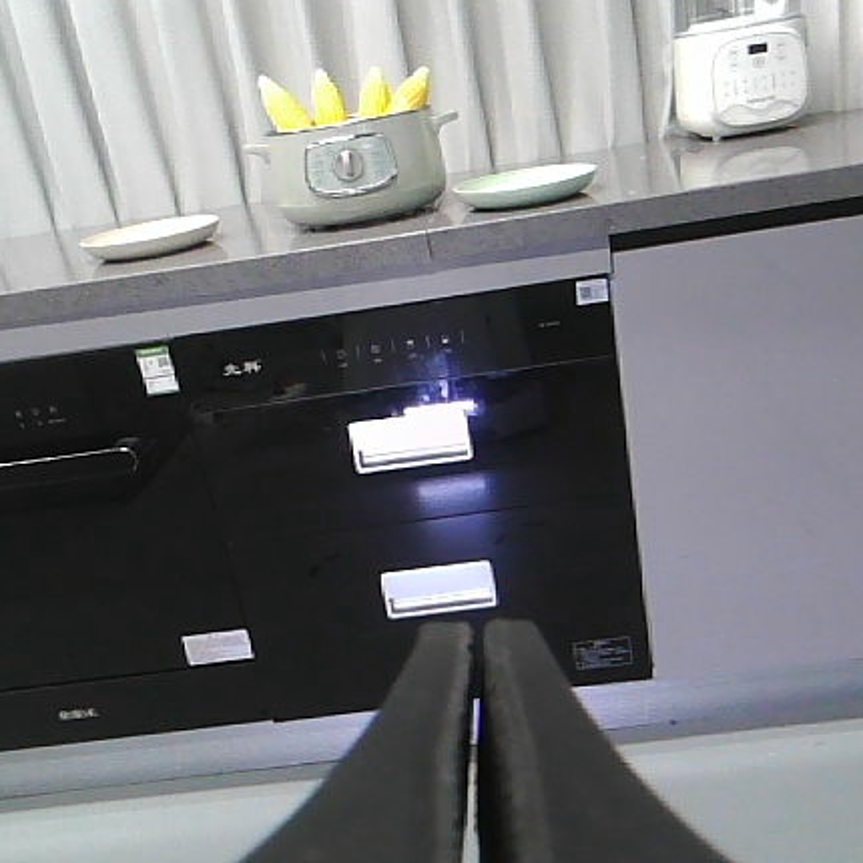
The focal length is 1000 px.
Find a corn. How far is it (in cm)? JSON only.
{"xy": [281, 105], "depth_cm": 141.2}
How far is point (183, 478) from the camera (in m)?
1.399
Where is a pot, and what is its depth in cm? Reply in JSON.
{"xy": [374, 167], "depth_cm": 131.3}
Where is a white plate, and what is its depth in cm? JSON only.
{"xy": [139, 241], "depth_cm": 136.7}
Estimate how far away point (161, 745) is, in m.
1.582
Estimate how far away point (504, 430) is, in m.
1.363
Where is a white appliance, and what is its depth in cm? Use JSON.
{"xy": [741, 65], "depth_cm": 156.4}
